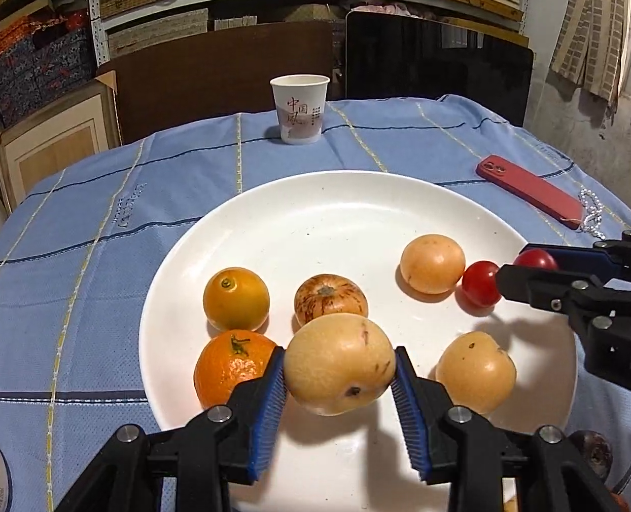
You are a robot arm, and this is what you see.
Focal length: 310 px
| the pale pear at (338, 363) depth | 94 mm |
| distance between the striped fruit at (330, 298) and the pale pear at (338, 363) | 61 mm |
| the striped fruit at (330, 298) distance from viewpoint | 154 mm |
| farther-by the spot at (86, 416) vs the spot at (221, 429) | 68 mm |
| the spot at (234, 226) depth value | 221 mm |
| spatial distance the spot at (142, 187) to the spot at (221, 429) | 338 mm |
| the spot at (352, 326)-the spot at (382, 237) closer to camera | The spot at (352, 326) |
